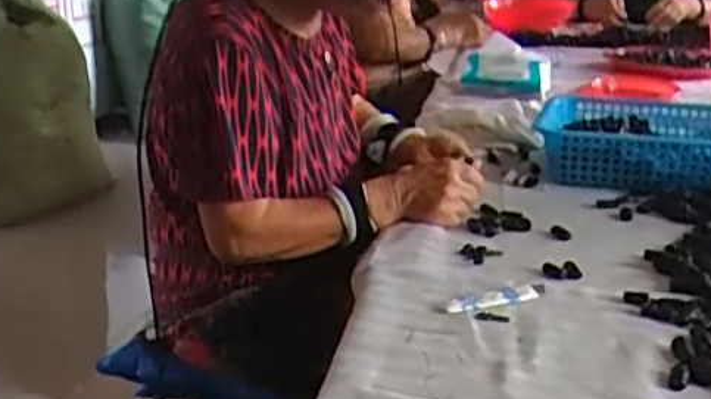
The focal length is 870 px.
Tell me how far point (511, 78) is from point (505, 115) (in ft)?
1.088

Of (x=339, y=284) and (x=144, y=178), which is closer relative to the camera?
(x=339, y=284)

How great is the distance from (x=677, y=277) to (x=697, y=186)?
268 millimetres

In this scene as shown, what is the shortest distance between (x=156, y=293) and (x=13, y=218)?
139.0cm

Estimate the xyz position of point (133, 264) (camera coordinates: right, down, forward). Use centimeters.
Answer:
(-65.0, 18.9, 252.7)

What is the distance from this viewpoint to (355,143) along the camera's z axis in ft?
3.900

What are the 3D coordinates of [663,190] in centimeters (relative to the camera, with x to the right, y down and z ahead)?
(39.4, -1.1, 112.7)

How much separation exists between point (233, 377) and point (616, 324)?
1.725ft

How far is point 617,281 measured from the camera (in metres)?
0.895

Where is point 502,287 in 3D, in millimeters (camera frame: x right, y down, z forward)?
(143, 86, 850)

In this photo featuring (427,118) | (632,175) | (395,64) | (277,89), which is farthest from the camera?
(395,64)

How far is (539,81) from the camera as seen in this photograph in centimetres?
168.4

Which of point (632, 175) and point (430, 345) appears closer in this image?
point (430, 345)

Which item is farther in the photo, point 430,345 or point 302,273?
point 302,273

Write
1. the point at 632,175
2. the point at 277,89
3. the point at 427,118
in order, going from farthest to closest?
the point at 427,118 → the point at 632,175 → the point at 277,89

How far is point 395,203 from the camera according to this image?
1.055m

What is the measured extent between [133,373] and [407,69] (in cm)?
116.0

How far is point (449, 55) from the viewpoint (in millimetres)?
2163

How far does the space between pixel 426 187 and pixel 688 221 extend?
12.07 inches

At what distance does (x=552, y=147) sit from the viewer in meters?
1.165

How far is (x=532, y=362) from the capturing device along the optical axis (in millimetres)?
724

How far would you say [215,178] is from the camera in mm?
1079

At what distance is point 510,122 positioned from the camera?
4.422 ft
